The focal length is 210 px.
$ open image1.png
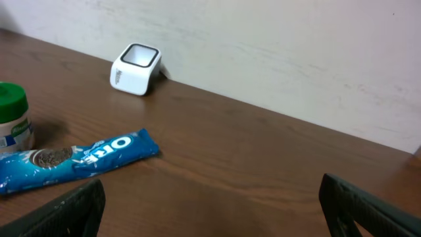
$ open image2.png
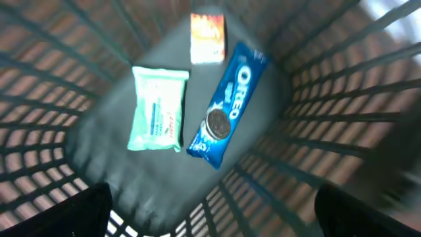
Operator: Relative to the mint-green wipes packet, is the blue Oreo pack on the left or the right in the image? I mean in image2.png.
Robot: right
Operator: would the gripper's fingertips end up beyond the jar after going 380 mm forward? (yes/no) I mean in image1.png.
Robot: yes
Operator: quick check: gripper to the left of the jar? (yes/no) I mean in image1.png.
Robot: no
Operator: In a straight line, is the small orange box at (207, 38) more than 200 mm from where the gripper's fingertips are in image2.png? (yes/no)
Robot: yes
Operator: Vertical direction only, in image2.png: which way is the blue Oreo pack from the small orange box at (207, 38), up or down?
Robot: down
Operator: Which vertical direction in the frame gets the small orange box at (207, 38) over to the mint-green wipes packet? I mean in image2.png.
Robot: down
